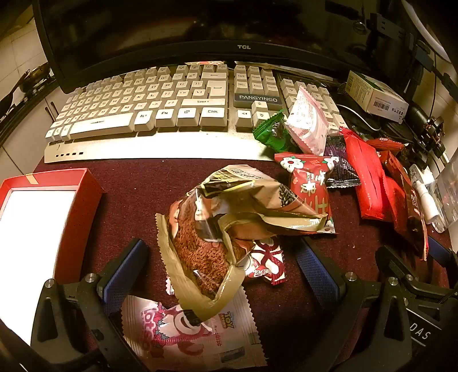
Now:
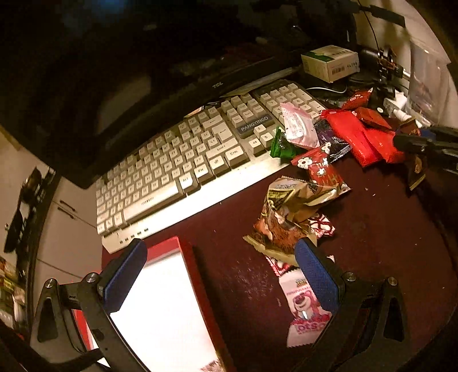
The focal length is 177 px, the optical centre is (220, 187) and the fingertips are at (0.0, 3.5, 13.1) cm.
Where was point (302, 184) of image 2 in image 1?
[271, 181]
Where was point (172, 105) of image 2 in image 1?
[187, 46]
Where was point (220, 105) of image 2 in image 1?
[234, 67]
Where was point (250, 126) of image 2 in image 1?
[251, 99]
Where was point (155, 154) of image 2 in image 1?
[137, 81]
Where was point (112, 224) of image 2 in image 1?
[58, 133]
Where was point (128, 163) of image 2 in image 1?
[110, 81]
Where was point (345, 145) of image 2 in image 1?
[353, 177]
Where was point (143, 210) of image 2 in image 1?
[88, 130]
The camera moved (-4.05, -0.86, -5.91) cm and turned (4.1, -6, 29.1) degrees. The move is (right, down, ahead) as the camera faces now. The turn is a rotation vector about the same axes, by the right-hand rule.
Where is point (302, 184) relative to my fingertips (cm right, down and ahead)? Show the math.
Match in image 1: (271, 181)
Lens distortion: small
Without the rotation = (271, 181) rotated by (-4.1, 6, -29.1) degrees = (284, 164)
Shift in y = 164 - 184 = -20 px
Pixels from centre = 164 - 187 = -23 px
Depth = (focal length * move down - pixels from centre * move ahead) / shift = (177 * (-0.86) - (-23) * (-5.91)) / (-20) = (-152.22 - 135.93) / (-20) = -288.15 / (-20) = 14.4 cm
Right of the camera: about 7.2 cm
Down from the camera: about -0.3 cm
Offset = (right, down, depth) - fingertips = (7.2, -0.3, 14.4) - (0.0, 3.5, 13.1) = (7.2, -3.8, 1.3) cm
Between the fingers? no
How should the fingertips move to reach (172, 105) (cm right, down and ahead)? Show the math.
Match in image 1: (187, 46)
Lens distortion: too large to triangulate
Estimated depth: about 26.9 cm
Right of the camera: about -8.2 cm
Down from the camera: about -13.9 cm
Offset = (right, down, depth) - fingertips = (-8.2, -13.9, 26.9) - (0.0, 3.5, 13.1) = (-8.2, -17.4, 13.8) cm
Between the fingers? no
